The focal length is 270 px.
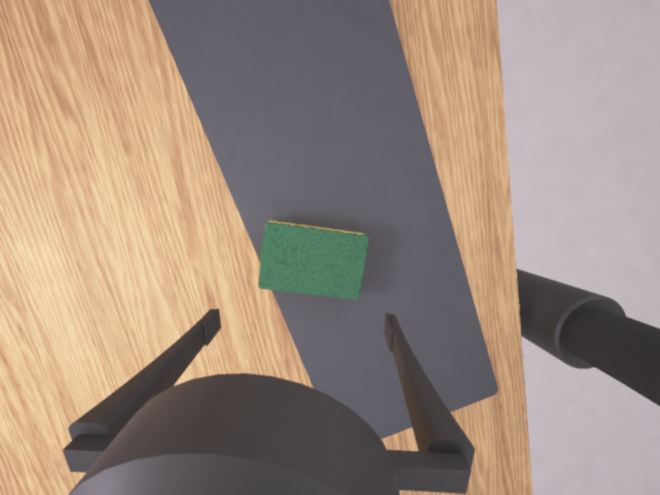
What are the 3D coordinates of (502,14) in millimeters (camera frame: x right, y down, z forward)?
(576, -777, 912)

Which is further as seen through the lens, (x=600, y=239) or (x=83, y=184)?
(x=600, y=239)

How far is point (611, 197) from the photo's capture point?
1048mm

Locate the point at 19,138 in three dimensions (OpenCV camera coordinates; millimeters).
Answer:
(-287, -101, 254)

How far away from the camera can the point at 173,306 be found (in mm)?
290

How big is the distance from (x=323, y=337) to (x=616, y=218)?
136.9cm

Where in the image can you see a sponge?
(313, 260)

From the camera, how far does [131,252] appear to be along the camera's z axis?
278mm

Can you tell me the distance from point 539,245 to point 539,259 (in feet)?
0.191

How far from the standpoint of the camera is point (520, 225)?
3.401 feet

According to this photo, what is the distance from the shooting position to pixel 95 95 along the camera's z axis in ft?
0.830

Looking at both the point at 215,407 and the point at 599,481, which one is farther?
the point at 599,481

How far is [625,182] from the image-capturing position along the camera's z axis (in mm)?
1043

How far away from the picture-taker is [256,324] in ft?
0.986

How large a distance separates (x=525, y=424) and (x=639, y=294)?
1.284 m

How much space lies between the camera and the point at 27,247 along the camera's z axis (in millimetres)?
269

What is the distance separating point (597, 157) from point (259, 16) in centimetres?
131.2

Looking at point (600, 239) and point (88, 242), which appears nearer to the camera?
point (88, 242)
